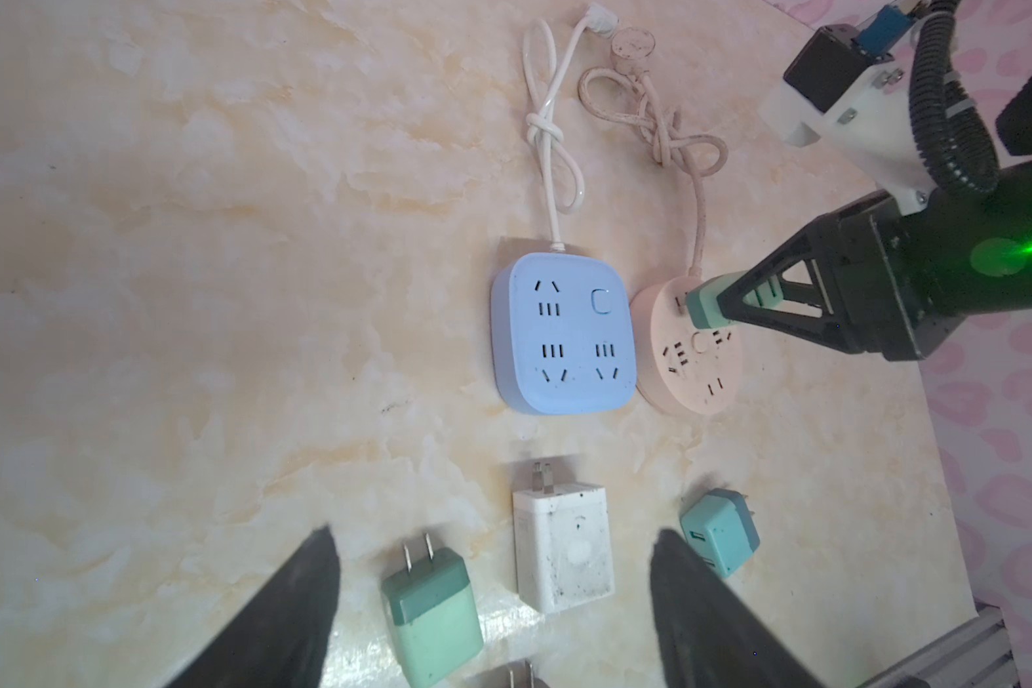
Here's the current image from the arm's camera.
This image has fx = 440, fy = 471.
Query: If one person said the white charger @ x=557, y=513 is left of the teal charger @ x=719, y=529 and another said the teal charger @ x=719, y=529 is left of the white charger @ x=557, y=513, which claim would be right, the second claim or the first claim?
Result: the first claim
Query: In this frame rotated by 180 degrees, is the light green charger @ x=435, y=627 to the right or left of the teal charger @ x=719, y=529?
Result: right
Query: Of the statements the round pink power strip is nearer or the light green charger @ x=435, y=627 is nearer, regarding closeness to the lens, which one is an error?
Result: the round pink power strip is nearer
Query: Looking at a see-through print of this image from the printed side, is the light green charger @ x=435, y=627 to the right or left of the round pink power strip?
Result: left
Query: If the photo were a map with north at the top, would the round pink power strip be north of the teal charger @ x=719, y=529?
Result: yes
Query: If the camera fired its flash, would the round pink power strip catch more of that light than the light green charger @ x=435, y=627?
Result: no
